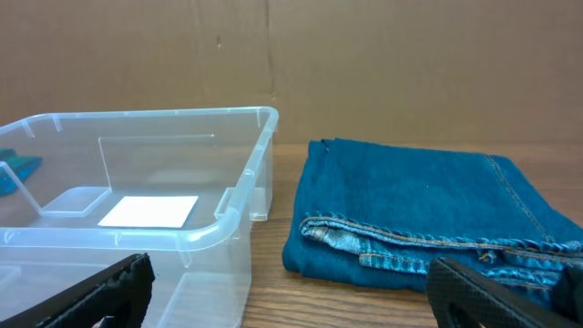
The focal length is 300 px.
- In the picture, does the container at (155, 155) sit to the left or to the right of the jaws of the gripper?
= left
- When the cloth at (399, 206) is moved to the container at (155, 155), does it go right or left in the photo?
= left
- To reach the cloth at (399, 206), which vertical direction in the picture must the container at (155, 155) travel?
= down
